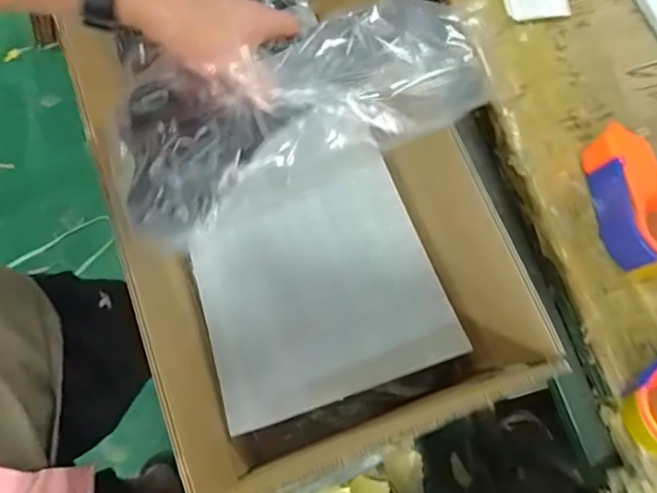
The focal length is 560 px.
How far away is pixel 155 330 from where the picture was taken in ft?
1.973

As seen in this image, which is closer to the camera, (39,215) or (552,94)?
(552,94)

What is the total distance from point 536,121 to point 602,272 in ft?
0.623

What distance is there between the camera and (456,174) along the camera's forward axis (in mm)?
626

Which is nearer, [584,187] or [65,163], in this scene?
[584,187]

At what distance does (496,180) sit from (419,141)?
17.8cm

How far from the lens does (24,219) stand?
1.539 metres

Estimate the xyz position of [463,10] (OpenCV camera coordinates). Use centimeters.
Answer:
(17.3, -30.2, 70.4)

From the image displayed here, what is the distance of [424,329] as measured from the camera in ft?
2.071

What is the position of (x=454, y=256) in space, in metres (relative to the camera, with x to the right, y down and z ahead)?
(0.138, 0.011, 0.620)

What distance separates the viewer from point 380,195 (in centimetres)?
69.8

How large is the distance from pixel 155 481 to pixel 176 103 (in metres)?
1.049

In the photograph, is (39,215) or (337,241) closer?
(337,241)

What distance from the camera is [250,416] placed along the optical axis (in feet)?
1.977

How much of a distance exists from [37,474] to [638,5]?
0.840 metres

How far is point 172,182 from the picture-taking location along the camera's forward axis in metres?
0.402

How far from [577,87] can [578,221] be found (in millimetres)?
178

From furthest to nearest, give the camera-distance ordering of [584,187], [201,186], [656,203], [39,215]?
[39,215]
[584,187]
[656,203]
[201,186]

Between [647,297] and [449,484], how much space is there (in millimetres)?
860

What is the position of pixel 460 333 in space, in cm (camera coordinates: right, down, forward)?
(14.5, 9.5, 62.4)

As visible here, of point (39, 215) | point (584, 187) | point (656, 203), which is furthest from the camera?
point (39, 215)

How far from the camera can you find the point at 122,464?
1.325 meters

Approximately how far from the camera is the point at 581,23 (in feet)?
2.301
